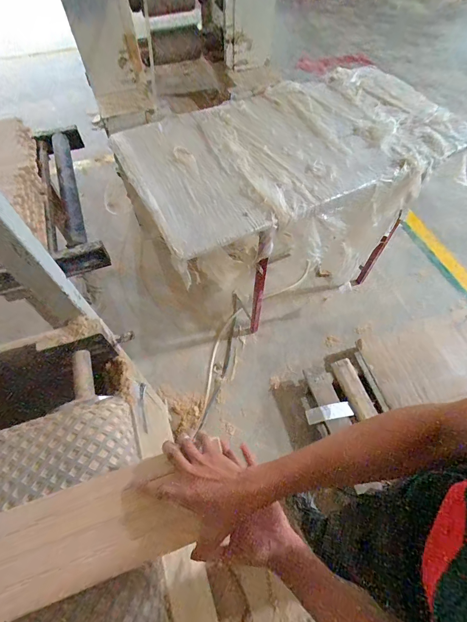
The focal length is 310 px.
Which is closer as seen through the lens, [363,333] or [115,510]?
[115,510]

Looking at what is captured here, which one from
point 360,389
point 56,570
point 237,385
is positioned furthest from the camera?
point 237,385

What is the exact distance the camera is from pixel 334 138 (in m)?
1.120

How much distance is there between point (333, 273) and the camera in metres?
1.438

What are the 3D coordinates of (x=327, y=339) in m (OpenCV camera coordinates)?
(0.481, 0.147, 1.576)

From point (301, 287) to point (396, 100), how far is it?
2.993 ft

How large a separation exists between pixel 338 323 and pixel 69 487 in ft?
4.840

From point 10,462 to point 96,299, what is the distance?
1255mm

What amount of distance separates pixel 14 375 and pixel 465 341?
175.9 centimetres

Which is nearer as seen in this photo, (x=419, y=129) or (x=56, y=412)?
(x=56, y=412)

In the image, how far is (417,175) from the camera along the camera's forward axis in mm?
1075

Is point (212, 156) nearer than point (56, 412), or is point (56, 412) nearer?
point (56, 412)

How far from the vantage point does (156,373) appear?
1.466 m

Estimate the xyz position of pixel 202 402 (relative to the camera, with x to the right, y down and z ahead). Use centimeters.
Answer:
(-14.5, 42.3, 143.1)

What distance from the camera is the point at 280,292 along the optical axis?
5.606 ft

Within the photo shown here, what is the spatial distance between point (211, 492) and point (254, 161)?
1.008 metres

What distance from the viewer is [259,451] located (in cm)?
127.0

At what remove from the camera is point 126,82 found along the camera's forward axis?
4.077ft

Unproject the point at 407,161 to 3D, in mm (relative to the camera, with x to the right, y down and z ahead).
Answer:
(602, -517, 1067)

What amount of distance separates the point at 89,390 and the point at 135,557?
0.294m

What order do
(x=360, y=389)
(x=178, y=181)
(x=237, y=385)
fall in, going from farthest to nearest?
(x=237, y=385), (x=360, y=389), (x=178, y=181)

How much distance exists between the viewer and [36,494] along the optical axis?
45.4 cm

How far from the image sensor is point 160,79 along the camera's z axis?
1592mm
